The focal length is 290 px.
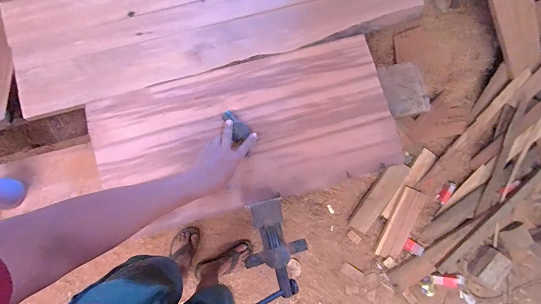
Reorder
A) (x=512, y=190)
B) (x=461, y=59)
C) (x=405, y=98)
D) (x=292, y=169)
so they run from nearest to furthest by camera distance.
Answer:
(x=292, y=169)
(x=405, y=98)
(x=461, y=59)
(x=512, y=190)

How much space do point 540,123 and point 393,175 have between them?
708 mm

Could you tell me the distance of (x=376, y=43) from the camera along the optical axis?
3.752 ft

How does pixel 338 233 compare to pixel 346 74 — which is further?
pixel 338 233

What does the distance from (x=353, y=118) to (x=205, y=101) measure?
1.125ft

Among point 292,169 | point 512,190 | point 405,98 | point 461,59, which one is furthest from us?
point 512,190

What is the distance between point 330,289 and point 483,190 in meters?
0.927

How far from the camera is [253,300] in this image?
137.1cm

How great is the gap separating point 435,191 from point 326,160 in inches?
46.51

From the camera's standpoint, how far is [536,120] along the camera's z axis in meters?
1.346

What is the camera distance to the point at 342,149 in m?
0.655

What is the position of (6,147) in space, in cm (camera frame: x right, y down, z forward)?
(-89.0, -1.4, 97.9)

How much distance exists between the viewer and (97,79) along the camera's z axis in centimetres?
66.9

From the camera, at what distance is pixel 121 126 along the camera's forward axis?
25.52 inches

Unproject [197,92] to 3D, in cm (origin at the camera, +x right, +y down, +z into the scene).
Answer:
(-16.8, -13.8, 66.6)

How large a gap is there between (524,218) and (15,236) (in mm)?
2041

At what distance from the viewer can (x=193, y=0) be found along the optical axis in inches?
27.38

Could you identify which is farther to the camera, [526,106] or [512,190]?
[512,190]

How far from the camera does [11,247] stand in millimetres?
289

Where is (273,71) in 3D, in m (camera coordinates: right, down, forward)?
(0.008, -0.191, 0.682)

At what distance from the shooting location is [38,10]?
2.304 feet

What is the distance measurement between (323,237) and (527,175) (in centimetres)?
110.4

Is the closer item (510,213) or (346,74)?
(346,74)
